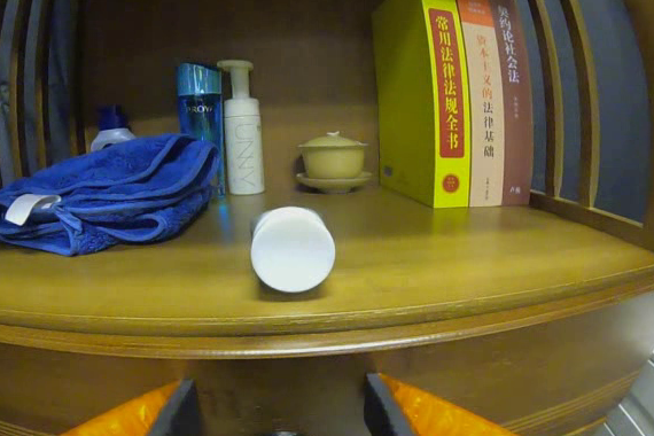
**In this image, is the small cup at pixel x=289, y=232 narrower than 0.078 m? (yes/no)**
yes

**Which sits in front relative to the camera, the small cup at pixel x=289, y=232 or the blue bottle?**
the small cup

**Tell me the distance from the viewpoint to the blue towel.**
about 0.262 m

